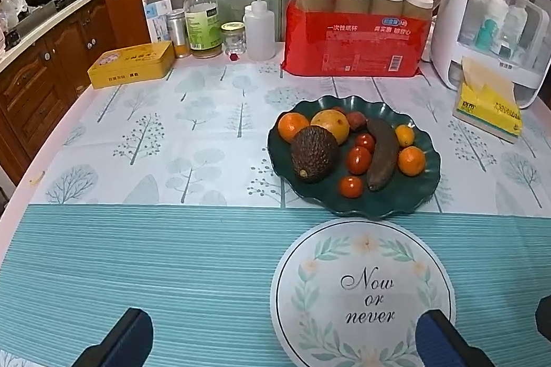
1. If this photo were rotated 90 degrees clockwise, would the yellow tissue pack at (481, 104) end up nearer the bottom or top?
Bottom
2. If the gripper is at the image centre, which way, left or right, must it move in the image to get away from the yellow tissue pack at (481, 104)?
Left
